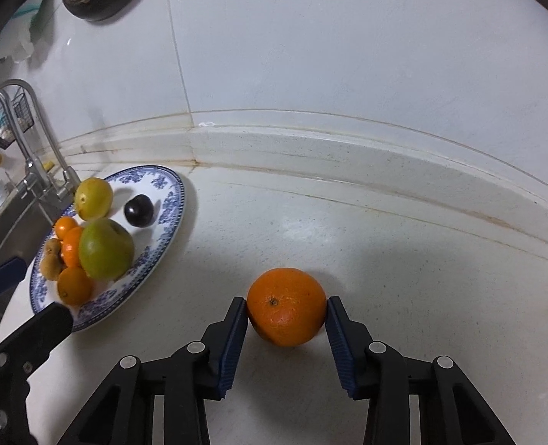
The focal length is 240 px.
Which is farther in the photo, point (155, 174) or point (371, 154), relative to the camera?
point (155, 174)

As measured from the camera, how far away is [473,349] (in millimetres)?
95

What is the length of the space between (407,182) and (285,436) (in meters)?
0.21

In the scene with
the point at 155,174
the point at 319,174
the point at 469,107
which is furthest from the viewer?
the point at 155,174

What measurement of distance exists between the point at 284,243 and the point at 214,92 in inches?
6.65

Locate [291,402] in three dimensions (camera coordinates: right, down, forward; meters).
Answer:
(0.008, 0.094, 0.097)

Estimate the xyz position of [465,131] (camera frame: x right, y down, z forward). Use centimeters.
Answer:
(16.2, -8.3, 14.3)

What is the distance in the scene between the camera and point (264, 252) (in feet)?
0.56

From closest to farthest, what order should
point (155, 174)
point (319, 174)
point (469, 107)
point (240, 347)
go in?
point (240, 347), point (469, 107), point (319, 174), point (155, 174)

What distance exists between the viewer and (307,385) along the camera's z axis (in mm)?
103

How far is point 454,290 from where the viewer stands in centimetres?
12.8

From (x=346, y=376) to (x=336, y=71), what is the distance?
0.20 m

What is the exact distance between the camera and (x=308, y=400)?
9.7cm

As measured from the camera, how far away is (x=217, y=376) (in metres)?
0.07

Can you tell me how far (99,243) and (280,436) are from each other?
0.17 metres

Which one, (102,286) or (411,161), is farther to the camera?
(411,161)

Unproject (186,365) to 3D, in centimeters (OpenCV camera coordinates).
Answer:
(-3.0, 4.7, 6.5)

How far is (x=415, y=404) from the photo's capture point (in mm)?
82

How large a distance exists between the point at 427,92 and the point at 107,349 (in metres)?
0.31

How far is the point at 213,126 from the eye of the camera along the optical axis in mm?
239

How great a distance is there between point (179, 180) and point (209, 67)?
0.12 meters

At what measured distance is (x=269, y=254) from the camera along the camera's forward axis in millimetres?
168

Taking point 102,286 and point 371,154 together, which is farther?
point 371,154
